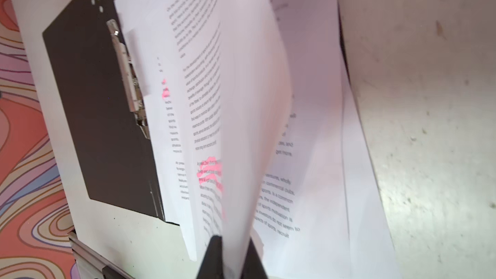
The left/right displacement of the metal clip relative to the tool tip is eleven centimetres to the left.
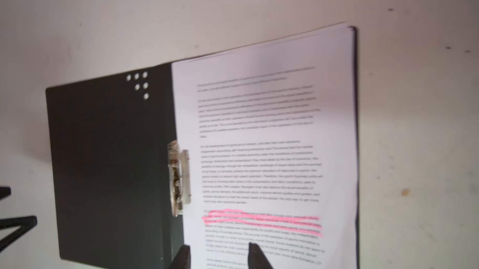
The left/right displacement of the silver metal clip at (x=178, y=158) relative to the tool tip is five centimetres to the left.
